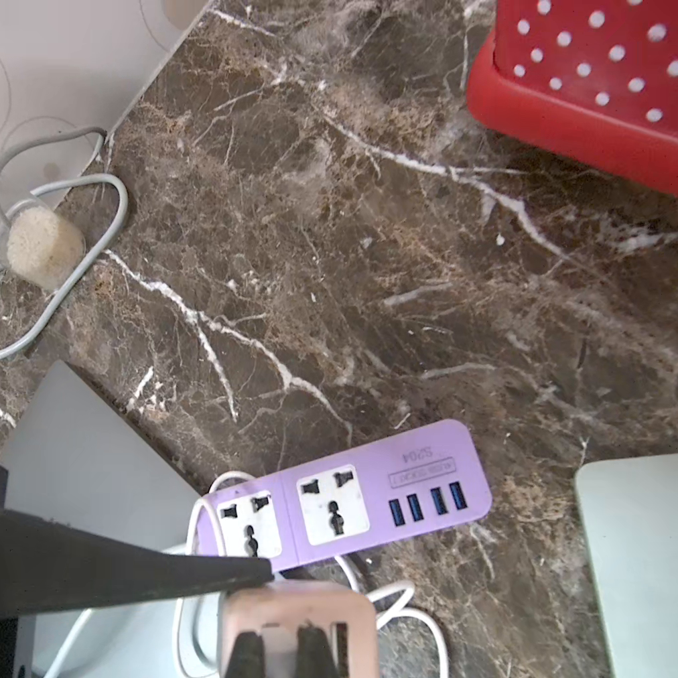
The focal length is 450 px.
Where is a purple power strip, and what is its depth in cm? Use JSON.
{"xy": [401, 487], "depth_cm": 23.4}
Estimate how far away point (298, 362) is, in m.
0.312
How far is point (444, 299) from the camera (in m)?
0.281
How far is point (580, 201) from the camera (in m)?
0.261
